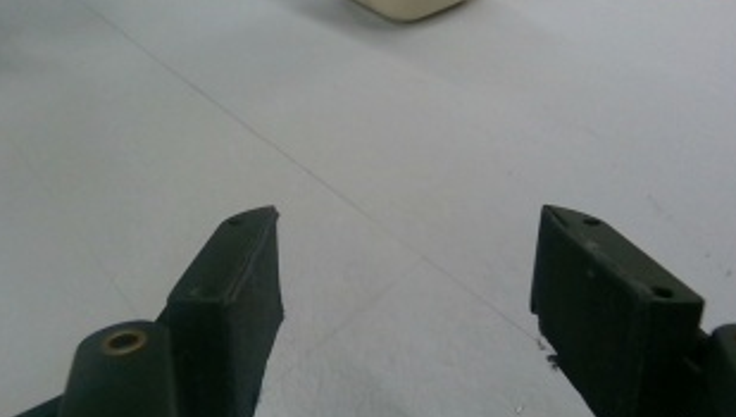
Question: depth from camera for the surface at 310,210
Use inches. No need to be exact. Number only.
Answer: 8

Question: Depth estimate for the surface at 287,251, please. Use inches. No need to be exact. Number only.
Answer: 8

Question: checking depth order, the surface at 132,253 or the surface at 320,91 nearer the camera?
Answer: surface at 132,253

